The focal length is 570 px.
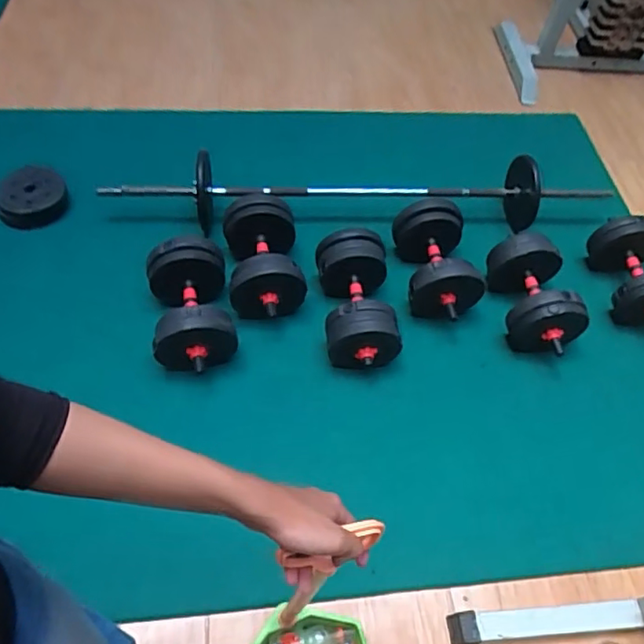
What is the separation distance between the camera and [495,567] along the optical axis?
4.403 ft

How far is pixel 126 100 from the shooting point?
2100 mm

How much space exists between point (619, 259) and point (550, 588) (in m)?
0.864

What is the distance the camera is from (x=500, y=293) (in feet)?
5.085

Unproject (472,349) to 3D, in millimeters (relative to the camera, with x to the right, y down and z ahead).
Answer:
(396, 71, 1503)

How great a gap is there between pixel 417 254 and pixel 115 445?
1.289 meters

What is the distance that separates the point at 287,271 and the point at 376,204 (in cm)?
43.1

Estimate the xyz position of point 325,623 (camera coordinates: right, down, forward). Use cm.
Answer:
(0.7, 57.1, 108.2)

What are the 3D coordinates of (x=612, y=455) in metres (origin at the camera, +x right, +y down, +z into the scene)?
(0.705, 0.323, 1.386)

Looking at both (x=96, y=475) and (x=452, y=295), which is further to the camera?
(x=452, y=295)

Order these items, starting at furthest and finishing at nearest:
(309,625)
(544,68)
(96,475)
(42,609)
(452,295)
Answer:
(544,68) > (452,295) > (309,625) > (42,609) > (96,475)

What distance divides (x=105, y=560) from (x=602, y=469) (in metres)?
1.127

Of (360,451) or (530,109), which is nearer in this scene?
(360,451)

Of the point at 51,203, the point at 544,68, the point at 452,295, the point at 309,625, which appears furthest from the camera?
the point at 544,68

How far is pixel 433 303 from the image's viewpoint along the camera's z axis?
144.8 cm

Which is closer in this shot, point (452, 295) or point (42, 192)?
point (452, 295)

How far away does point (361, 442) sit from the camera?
1521mm

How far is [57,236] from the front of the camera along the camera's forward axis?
158.2 cm

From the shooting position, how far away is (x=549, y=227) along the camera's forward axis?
167.1cm

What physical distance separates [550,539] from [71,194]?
152.9cm

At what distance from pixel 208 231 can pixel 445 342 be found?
71.4 cm

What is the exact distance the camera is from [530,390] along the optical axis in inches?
57.68

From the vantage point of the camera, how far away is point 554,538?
52.64 inches
